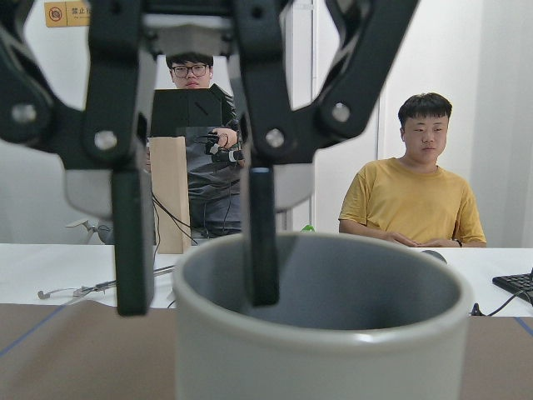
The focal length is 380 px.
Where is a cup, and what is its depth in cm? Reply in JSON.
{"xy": [367, 322], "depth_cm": 14.4}
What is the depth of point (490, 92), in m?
2.391
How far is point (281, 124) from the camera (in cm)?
11.2
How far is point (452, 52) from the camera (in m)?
2.364
